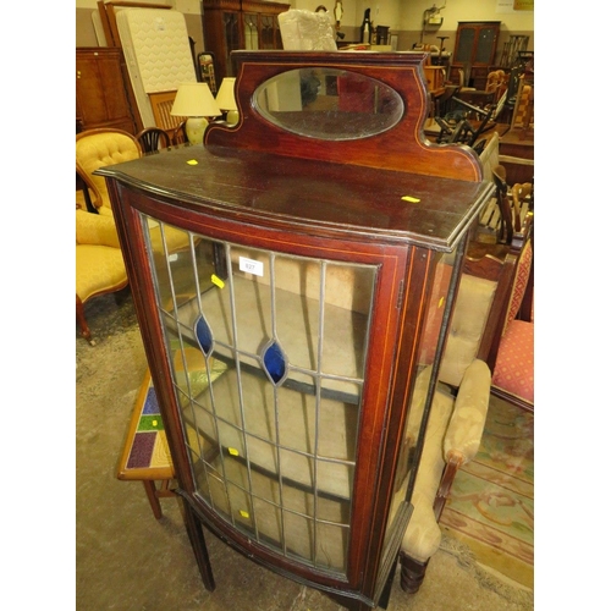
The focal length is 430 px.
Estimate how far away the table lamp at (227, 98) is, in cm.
300.8
